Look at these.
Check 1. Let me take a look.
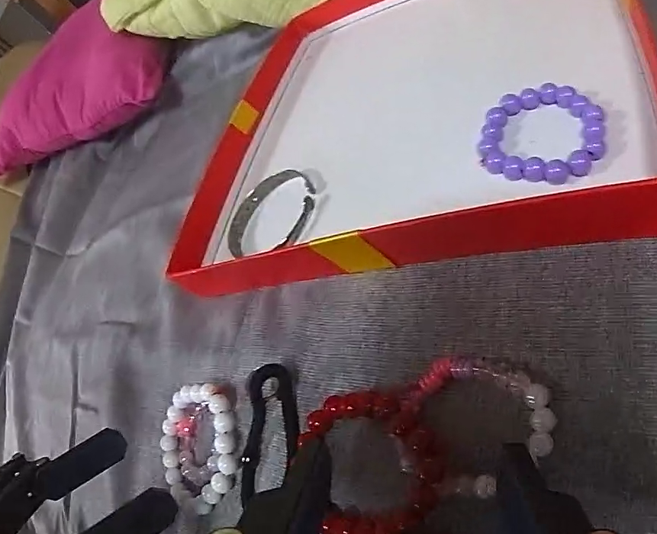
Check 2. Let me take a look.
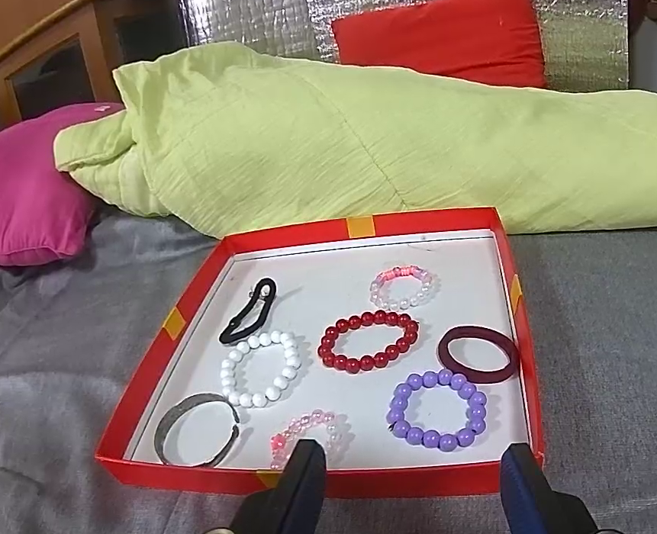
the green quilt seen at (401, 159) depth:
17.1 inches
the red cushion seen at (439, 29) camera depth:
32.5 inches
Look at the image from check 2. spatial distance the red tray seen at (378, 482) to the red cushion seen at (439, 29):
34.0 inches
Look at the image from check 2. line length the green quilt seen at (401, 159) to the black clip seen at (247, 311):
7.9 inches
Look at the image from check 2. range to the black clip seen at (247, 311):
15.0 inches
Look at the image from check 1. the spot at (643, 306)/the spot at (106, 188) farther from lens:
The spot at (106, 188)
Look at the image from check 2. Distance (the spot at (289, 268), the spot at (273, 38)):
29.9 inches
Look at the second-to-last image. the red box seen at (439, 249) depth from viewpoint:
6.9 inches
